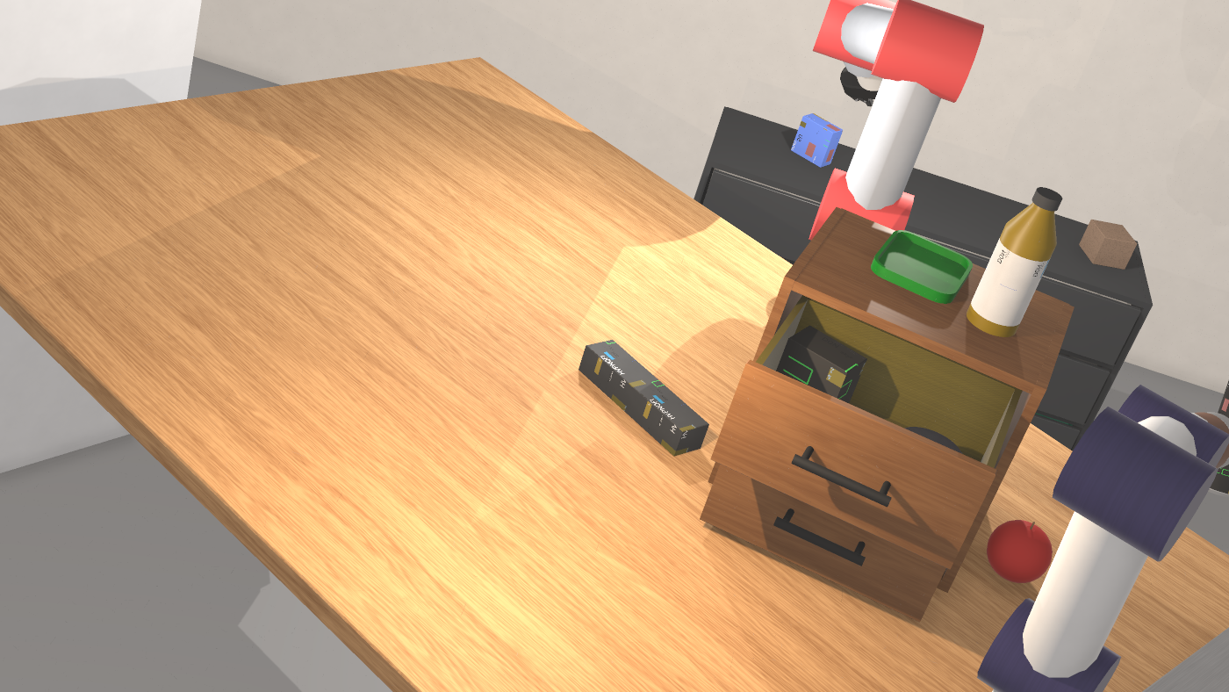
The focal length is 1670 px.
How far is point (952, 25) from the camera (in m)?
2.202
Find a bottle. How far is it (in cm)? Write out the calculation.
Pixel: (1016, 267)
Edges: (986, 332), (1051, 190)
Size in the image = √((1051 − 986)² + (332 − 190)²) = 156 px
Actual size ≈ 17.7 cm
Distance from the camera = focal length × actual size ÷ size in the image = 1670 × 17.7 ÷ 156 = 189.5 cm
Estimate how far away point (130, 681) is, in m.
2.719
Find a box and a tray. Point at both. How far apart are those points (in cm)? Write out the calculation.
Box: at (643, 397), depth ≈ 207.5 cm
Tray: at (922, 266), depth ≈ 198.9 cm
Gap in the image plane ≈ 36.6 cm
Depth gap = 207.5 − 198.9 = 8.6 cm
Straight-line distance = √(gap in the image plane² + depth gap²) = √(36.6² + 8.6²) = 37.6 cm
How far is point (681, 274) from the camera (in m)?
2.459
